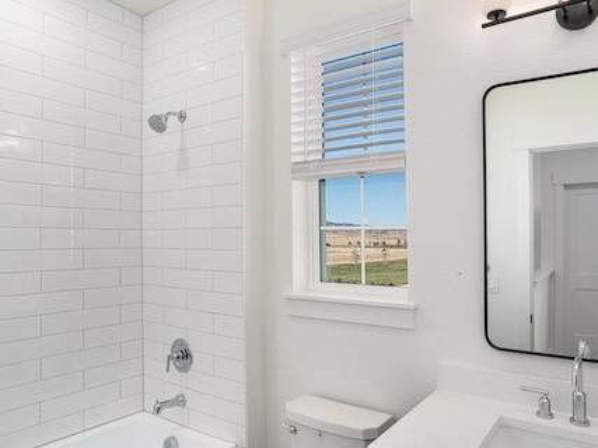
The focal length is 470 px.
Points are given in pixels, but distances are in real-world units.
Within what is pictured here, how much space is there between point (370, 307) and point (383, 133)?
71cm

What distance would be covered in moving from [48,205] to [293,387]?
1.43 metres

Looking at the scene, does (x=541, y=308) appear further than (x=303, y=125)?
No

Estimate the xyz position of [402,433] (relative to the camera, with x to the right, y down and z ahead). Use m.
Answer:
(0.31, 0.62, 1.34)

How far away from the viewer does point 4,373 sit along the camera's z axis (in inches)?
82.1

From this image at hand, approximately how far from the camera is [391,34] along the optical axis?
1925 millimetres

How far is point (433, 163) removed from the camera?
1.77m

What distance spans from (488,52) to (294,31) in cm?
91

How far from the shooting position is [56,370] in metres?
2.25

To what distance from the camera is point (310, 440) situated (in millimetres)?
1784

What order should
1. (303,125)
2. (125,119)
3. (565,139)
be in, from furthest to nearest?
(125,119), (303,125), (565,139)

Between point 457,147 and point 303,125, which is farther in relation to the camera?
point 303,125

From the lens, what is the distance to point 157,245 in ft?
8.41

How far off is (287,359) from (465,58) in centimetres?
145

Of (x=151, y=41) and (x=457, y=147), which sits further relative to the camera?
(x=151, y=41)

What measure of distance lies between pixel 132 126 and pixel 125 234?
23.1 inches

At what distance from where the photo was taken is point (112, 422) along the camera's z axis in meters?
2.43

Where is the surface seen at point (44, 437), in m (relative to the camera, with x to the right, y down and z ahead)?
(-1.18, 0.99, 2.18)

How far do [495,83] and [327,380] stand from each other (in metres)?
1.35

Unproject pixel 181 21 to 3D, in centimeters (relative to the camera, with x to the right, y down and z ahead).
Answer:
(-59, -102, 252)

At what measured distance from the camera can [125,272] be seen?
256 cm

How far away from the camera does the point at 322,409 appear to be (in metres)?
1.84

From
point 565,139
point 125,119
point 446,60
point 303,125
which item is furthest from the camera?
point 125,119
